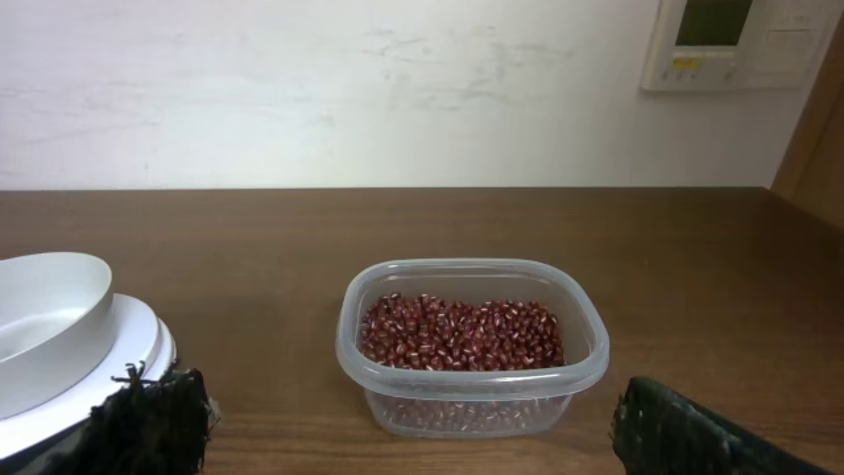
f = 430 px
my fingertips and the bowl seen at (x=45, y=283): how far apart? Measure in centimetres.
Approx. 33.5 centimetres.

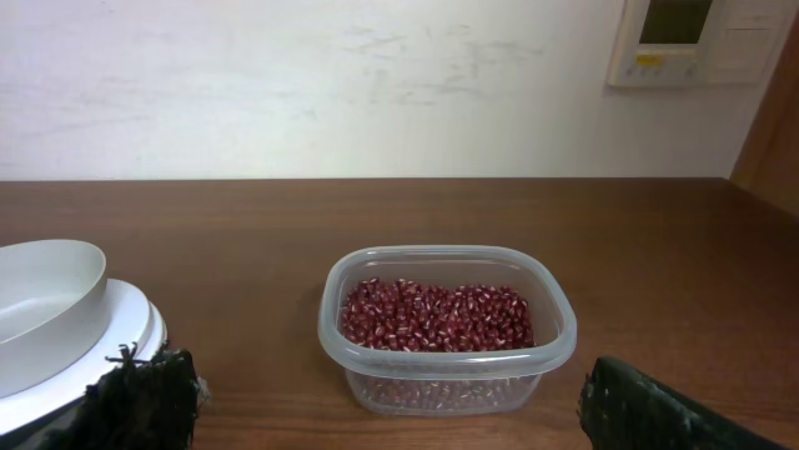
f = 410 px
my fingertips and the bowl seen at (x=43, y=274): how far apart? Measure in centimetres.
Approx. 33.6 centimetres.

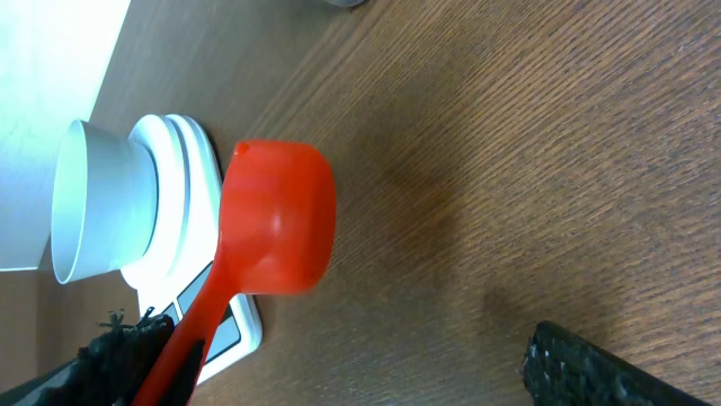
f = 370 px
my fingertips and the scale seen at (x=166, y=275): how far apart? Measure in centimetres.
Approx. 23.8 centimetres.

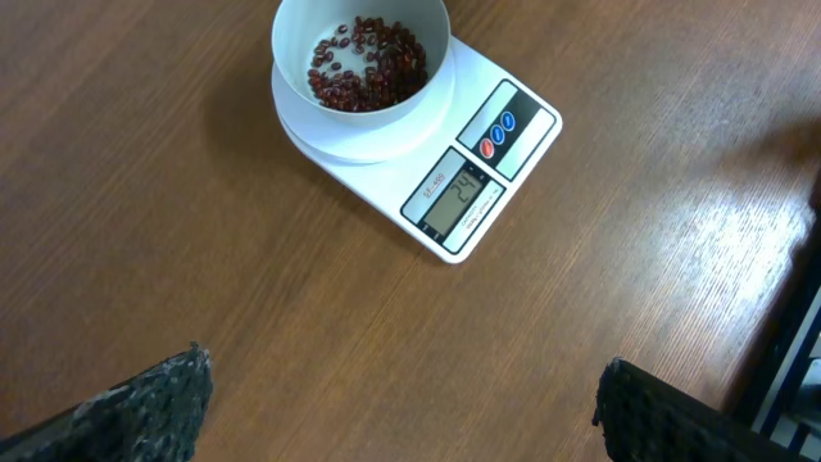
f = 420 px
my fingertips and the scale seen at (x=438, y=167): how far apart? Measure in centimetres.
Approx. 24.5 centimetres.

